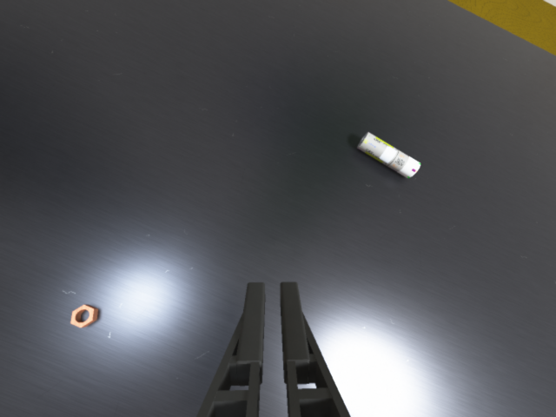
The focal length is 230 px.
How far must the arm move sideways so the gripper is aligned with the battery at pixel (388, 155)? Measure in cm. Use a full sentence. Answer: The TCP must translate sideways to align with the battery at pixel (388, 155), by 13.3 cm to the right.
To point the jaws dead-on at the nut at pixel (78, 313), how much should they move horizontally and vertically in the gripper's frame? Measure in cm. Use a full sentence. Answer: Before approaching the nut at pixel (78, 313), the arm must first move 13.7 cm to the left and 5.9 cm down.
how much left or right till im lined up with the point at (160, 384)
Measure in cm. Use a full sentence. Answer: The arm's lateral step to align the jaws with the point at (160, 384) is 8.0 cm to the left.
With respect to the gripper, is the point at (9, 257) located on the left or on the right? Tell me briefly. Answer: Measured against the claw, the point at (9, 257) lies left.
